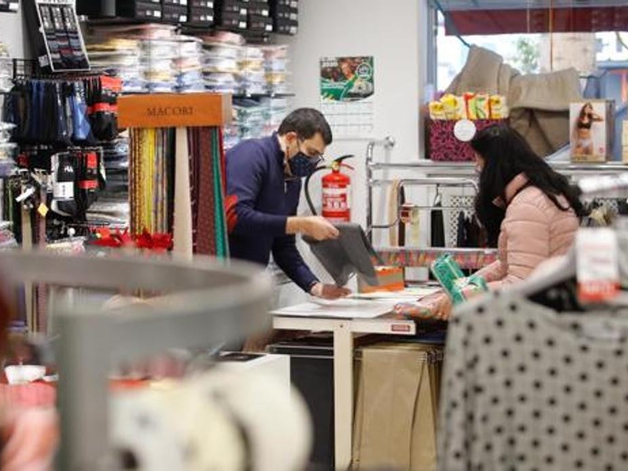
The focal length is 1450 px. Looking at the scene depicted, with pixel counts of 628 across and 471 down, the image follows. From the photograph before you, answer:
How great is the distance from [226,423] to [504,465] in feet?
3.60

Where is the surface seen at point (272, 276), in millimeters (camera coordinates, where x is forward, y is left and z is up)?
(9497, 269, -271)

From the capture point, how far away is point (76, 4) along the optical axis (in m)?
7.94

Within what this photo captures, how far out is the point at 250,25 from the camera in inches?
378

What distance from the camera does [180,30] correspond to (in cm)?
884

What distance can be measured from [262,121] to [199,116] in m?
4.67

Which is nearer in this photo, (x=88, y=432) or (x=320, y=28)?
(x=88, y=432)

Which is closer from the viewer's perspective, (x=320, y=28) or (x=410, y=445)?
(x=410, y=445)

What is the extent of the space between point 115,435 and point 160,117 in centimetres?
351

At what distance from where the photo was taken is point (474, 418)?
8.79 ft

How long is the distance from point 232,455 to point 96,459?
200mm

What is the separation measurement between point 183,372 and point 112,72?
575 cm

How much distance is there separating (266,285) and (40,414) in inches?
14.5

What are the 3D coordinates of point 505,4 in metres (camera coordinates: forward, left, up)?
(10.15, -1.34, 1.61)

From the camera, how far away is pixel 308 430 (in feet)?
6.08

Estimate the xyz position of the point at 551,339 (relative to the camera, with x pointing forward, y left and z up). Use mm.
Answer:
(2657, -433, -189)

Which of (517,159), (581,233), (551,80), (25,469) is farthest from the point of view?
(551,80)

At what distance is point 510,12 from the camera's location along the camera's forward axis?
10146 mm

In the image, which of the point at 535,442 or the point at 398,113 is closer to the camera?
the point at 535,442

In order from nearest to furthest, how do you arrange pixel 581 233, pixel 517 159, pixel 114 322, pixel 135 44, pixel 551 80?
1. pixel 114 322
2. pixel 581 233
3. pixel 517 159
4. pixel 135 44
5. pixel 551 80

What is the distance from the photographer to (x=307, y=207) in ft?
34.1

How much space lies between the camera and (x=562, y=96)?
9.34 metres

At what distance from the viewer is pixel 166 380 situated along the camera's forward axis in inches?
122
